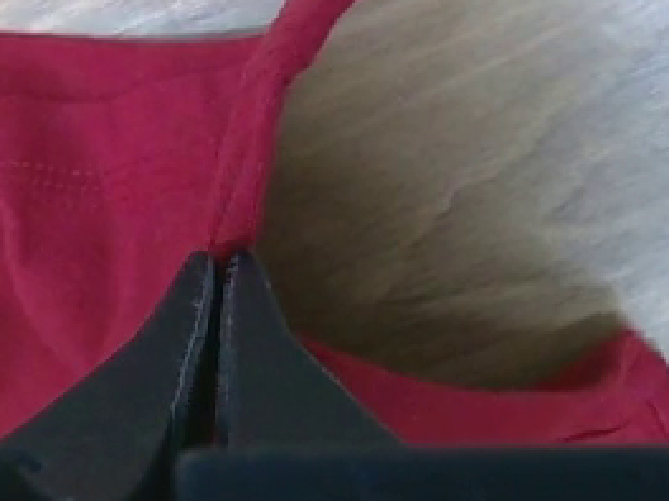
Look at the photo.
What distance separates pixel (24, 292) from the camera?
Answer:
~9.3 inches
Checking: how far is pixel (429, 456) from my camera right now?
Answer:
~1.4 inches
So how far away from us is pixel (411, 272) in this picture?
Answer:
~8.9 inches
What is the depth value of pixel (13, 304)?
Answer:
~9.5 inches
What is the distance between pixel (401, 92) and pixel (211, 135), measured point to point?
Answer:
~1.7 inches
